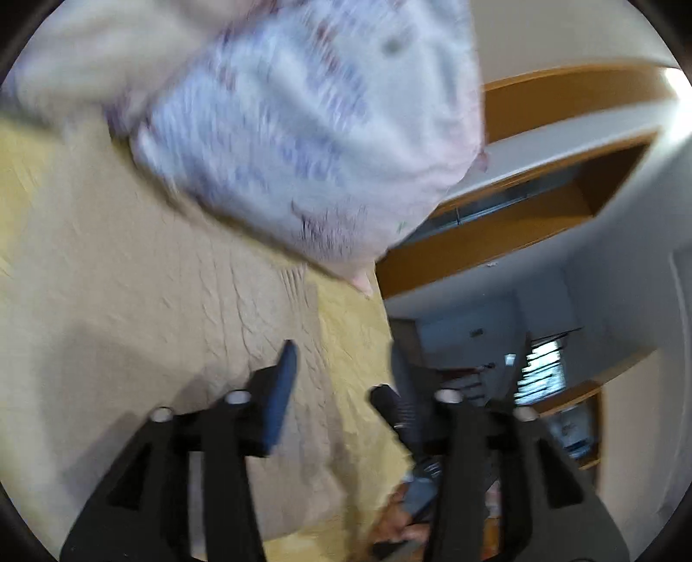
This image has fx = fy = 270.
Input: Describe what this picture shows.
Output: A wide-angle view past black gripper fingers shows a beige knitted garment spread on a yellow surface beside a pale patterned pillow, with wooden-edged shelves and a bright window in the room beyond.
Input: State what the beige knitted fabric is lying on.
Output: On a yellow sheet
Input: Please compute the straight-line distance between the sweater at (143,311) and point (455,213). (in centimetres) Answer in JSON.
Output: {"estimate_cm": 165.4}
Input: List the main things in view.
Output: A beige knitted garment, a yellow sheet, a patterned pillow, black gripper fingers, wooden-edged shelves, a window and part of a hand.
